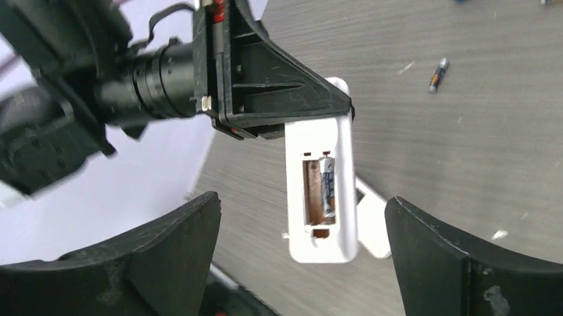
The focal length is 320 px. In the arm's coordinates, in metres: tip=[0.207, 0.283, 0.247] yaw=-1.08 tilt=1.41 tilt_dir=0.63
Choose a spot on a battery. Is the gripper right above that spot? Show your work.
Battery: pixel (326, 161)
Spot straight below the gripper: (458, 269)
Error right in the picture ~ -0.022 m
Error up in the picture ~ 0.050 m
Picture right, in the arm's axes = (cos(yaw), sin(yaw)) = (cos(-1.08), sin(-1.08)) = (0.471, -0.882)
Picture up, in the arm's axes = (-sin(yaw), cos(yaw)) = (0.882, 0.471)
Move = error right * picture right + error up * picture up = -0.022 * (0.471, -0.882) + 0.050 * (0.882, 0.471) = (0.034, 0.043) m
Target = tip + move = (0.207, 0.283) + (0.034, 0.043) = (0.241, 0.326) m
Length of the move = sqrt(0.034**2 + 0.043**2) = 0.055 m
Lined up (within 0.02 m)? 0.055 >= 0.02, so no
